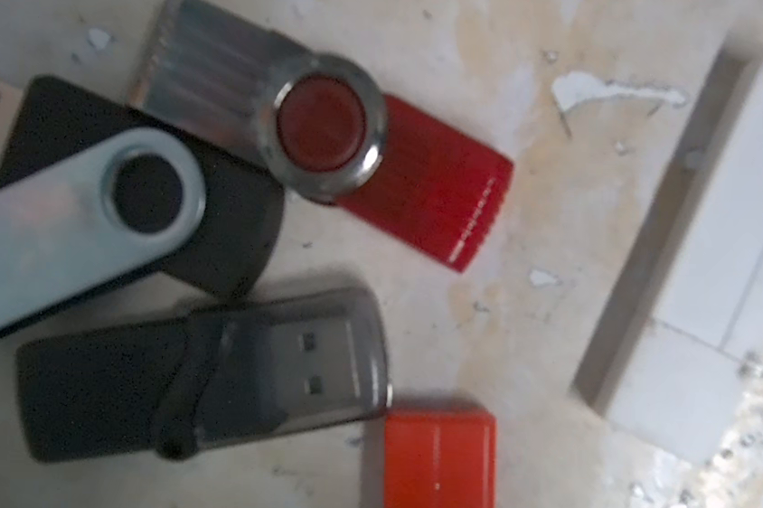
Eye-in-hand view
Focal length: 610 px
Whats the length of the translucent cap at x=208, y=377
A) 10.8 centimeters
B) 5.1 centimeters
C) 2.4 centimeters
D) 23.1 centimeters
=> C
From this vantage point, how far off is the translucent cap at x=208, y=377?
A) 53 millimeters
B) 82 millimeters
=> B
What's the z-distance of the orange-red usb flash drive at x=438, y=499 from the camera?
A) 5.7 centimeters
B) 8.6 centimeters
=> B
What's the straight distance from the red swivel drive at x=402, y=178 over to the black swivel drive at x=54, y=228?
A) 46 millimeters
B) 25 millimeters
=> A
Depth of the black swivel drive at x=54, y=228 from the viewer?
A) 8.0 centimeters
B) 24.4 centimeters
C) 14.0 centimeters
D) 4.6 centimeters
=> A
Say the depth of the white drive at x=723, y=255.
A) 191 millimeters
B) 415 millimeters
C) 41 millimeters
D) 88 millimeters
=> D
